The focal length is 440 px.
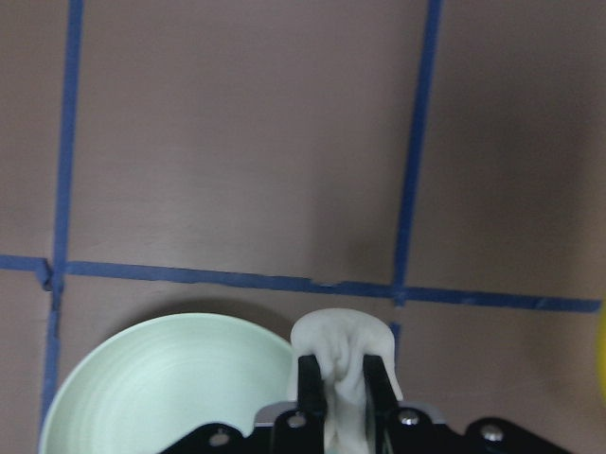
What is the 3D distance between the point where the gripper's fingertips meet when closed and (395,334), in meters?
0.148

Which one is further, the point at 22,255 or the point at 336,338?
the point at 22,255

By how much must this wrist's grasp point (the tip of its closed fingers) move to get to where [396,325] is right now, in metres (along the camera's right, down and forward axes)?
(0.049, 0.009, 0.139)

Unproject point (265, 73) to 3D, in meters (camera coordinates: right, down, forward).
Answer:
(-0.026, -0.101, 0.285)

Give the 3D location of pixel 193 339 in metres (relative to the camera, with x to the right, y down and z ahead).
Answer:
(-0.074, 0.073, 0.290)

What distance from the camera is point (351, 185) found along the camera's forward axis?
0.291 meters

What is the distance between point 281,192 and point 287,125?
44mm

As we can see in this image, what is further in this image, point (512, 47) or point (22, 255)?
point (22, 255)

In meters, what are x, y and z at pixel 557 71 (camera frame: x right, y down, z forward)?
(0.162, -0.101, 0.281)

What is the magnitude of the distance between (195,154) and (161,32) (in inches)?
3.18

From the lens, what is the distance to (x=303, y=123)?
0.288 meters

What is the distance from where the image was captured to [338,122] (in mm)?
287

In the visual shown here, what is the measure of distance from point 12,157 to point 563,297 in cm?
38.4

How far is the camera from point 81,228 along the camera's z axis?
0.981 ft

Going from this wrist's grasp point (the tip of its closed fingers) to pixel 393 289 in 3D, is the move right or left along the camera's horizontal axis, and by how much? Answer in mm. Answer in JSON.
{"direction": "right", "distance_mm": 47}

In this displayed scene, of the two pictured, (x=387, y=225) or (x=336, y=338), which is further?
(x=387, y=225)

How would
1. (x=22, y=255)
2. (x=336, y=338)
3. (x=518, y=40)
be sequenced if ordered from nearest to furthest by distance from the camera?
(x=336, y=338)
(x=518, y=40)
(x=22, y=255)

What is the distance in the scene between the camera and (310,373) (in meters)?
0.144

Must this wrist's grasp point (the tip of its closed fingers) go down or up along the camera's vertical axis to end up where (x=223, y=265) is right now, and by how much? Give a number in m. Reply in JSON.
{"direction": "up", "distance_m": 0.033}

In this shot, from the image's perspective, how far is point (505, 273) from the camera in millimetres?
295

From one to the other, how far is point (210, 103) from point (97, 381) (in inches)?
7.61

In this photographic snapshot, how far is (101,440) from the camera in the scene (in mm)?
287

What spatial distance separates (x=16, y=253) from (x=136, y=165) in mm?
104

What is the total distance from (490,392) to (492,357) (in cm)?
2.5

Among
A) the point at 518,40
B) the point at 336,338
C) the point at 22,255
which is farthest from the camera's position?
the point at 22,255

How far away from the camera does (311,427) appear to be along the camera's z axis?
0.113 meters

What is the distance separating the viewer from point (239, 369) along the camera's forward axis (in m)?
0.302
